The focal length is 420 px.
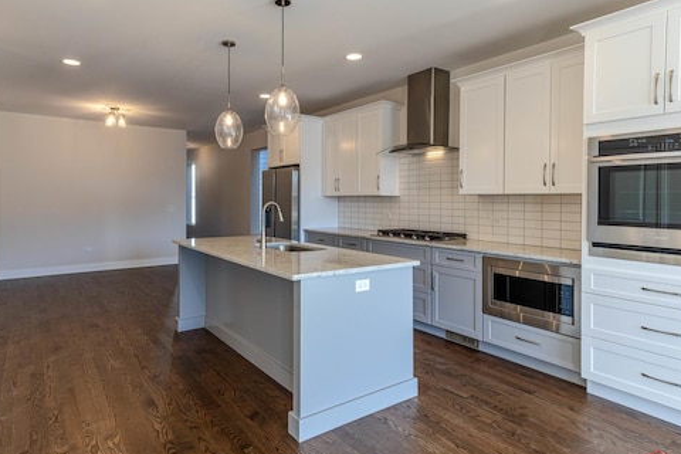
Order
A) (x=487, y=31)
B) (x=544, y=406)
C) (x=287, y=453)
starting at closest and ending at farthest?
(x=287, y=453) < (x=544, y=406) < (x=487, y=31)

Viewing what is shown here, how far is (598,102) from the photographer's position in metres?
2.76

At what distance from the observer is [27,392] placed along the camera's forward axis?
2716 mm

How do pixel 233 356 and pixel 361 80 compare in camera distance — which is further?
pixel 361 80

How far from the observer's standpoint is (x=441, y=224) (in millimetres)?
4554

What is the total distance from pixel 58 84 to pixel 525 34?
4.80 m

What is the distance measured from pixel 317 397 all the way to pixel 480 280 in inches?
70.7

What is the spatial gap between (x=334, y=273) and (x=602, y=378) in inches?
72.8

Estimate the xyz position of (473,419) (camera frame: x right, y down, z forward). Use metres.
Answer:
(0.76, 1.11, 2.61)

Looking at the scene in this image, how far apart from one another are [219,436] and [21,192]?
5906 mm

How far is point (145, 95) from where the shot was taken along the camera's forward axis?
5.06 meters

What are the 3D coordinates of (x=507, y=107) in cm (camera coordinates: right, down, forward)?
(137, -100, 356)

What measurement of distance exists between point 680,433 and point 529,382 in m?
0.81

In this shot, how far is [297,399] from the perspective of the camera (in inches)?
93.6

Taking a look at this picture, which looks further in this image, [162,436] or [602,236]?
[602,236]

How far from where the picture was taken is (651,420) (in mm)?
2663

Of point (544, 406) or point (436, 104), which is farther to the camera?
point (436, 104)

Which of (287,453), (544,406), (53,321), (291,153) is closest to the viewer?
(287,453)

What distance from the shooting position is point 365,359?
104 inches

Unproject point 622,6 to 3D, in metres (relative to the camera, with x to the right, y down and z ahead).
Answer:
(1.89, -1.49, 2.92)

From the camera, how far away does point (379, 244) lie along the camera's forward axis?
441 cm

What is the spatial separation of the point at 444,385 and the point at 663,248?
156 centimetres

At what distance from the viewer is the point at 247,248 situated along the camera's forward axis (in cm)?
326
